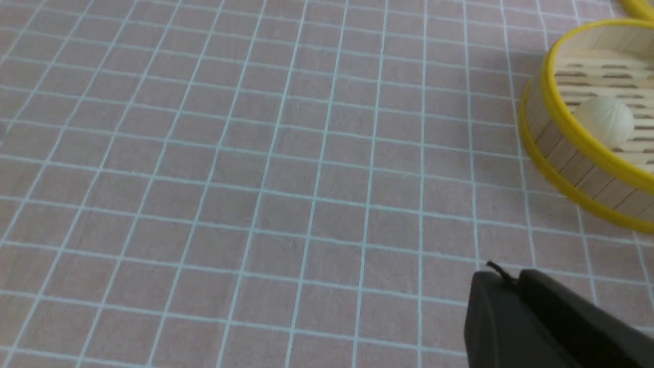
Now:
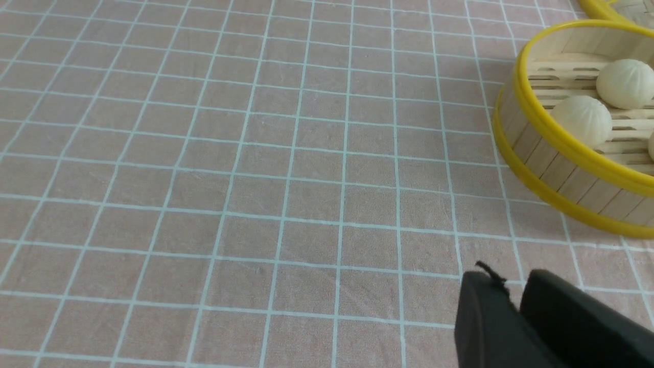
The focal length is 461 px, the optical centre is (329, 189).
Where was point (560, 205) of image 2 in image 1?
[577, 198]
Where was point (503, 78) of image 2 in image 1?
[531, 71]
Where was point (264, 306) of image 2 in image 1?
[297, 275]
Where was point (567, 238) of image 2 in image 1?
[580, 230]
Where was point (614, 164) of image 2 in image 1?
[630, 163]
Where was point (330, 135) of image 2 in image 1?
[361, 121]
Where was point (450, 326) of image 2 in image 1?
[464, 304]
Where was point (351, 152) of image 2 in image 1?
[380, 138]
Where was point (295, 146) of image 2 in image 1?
[327, 130]
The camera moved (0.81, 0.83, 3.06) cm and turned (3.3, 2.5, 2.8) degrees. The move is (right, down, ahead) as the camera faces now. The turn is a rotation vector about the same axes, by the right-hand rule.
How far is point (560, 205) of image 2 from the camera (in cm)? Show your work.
In image 1: (577, 198)
Lens distortion: small
Corrected for the turn = (577, 198) rotated by (-3.3, -2.5, -2.8) degrees = (553, 213)
Disparity in y = 213 - 205 = 8 px, too small to triangulate
Estimated depth ~ 39.7 cm
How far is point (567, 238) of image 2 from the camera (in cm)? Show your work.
In image 1: (580, 230)
Lens distortion: small
Corrected for the turn = (580, 230) rotated by (-3.3, -2.5, -2.8) degrees = (558, 244)
Disparity in x = 558 - 567 = -9 px, too small to triangulate
Estimated depth ~ 38.5 cm
